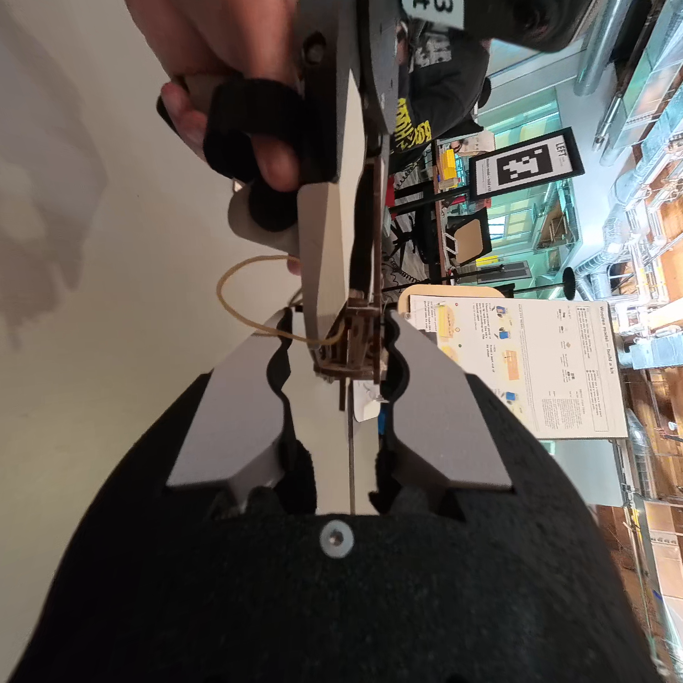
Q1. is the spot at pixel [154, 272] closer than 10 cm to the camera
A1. no

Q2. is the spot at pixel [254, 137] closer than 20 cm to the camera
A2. yes

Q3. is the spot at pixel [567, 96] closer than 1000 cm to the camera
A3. yes

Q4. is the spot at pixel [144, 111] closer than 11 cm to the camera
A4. no

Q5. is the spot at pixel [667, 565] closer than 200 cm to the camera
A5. no

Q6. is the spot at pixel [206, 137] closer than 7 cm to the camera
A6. no

